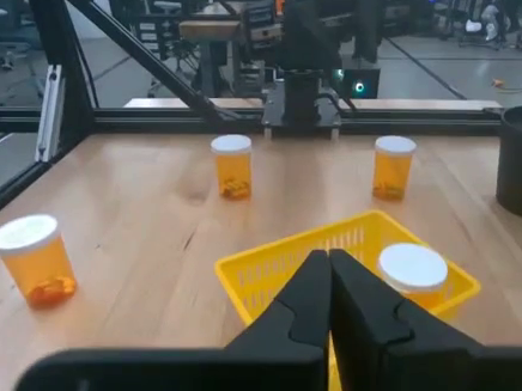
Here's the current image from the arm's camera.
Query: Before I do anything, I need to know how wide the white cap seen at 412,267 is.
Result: 0.045 m
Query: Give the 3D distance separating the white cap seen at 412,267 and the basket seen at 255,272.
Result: 0.115 m
